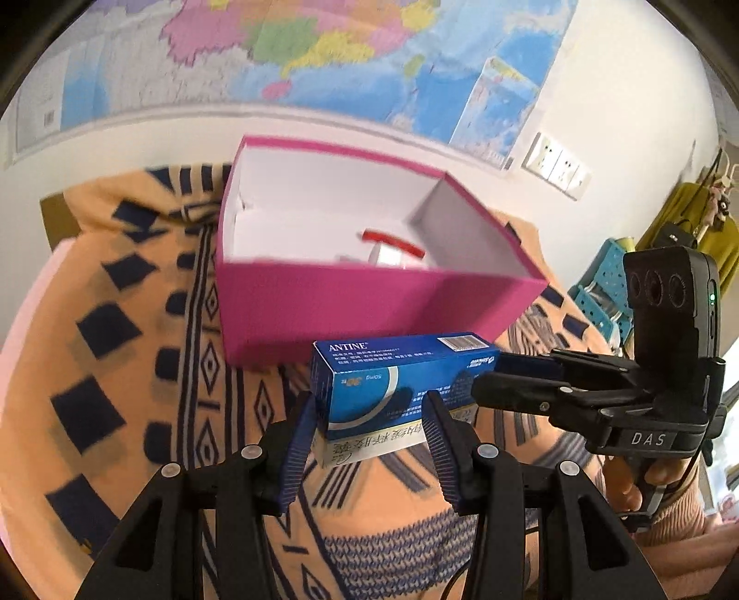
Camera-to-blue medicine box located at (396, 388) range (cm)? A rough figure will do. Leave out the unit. 12
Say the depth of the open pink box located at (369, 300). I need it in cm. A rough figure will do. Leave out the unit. 18
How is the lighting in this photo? Bright and fairly even
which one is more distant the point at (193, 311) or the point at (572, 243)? point at (572, 243)
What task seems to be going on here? Someone seems to be using hand-held grippers to handle a small blue medicine box, perhaps to put it into the open pink box.
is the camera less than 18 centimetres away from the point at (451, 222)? no
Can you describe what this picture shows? Black gripper jaws in the foreground face a small blue box, with another hand-held gripper to the right, an open pink box behind on a patterned orange cloth, and a map on the wall.
